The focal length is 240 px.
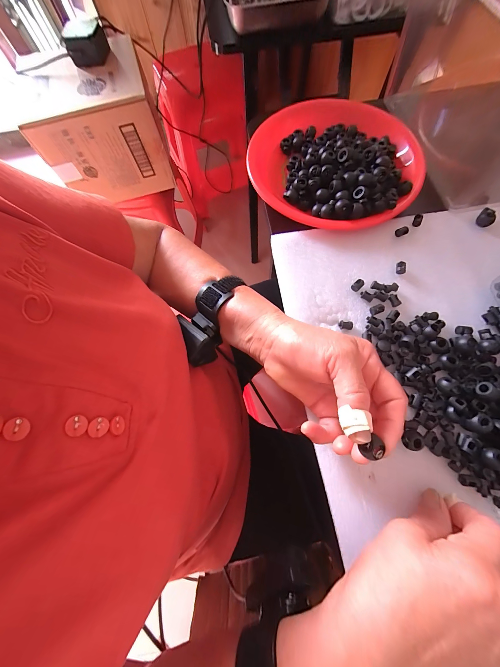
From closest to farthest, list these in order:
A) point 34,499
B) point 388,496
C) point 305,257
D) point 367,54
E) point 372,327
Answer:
point 34,499 < point 388,496 < point 372,327 < point 305,257 < point 367,54

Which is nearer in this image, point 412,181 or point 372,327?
point 372,327

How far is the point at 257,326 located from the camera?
23.4 centimetres

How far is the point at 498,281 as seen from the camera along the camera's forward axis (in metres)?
0.266

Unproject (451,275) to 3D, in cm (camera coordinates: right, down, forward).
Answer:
(23.9, -6.9, 28.7)

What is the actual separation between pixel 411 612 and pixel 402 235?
1.114ft

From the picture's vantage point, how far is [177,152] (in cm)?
92.7

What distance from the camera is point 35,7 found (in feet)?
2.744

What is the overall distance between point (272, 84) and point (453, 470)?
2.670ft

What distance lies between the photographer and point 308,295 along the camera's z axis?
0.281 meters

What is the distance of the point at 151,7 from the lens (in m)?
0.888

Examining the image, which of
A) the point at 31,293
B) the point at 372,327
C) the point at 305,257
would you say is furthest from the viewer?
the point at 305,257

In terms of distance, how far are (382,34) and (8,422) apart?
0.816 metres

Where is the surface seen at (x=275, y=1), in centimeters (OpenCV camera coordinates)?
(4.3, -56.6, 41.3)

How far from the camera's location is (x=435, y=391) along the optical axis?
0.238m

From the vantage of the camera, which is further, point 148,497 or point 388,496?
point 388,496

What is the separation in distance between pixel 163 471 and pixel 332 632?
0.473ft

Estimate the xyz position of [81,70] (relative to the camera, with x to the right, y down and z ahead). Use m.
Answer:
(-0.386, -0.604, 0.557)

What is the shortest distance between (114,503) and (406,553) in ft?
0.615

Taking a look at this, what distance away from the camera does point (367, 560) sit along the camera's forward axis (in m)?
0.164

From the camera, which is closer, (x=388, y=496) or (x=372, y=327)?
(x=388, y=496)

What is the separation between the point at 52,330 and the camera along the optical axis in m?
0.158

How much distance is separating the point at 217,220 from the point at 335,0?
0.849m
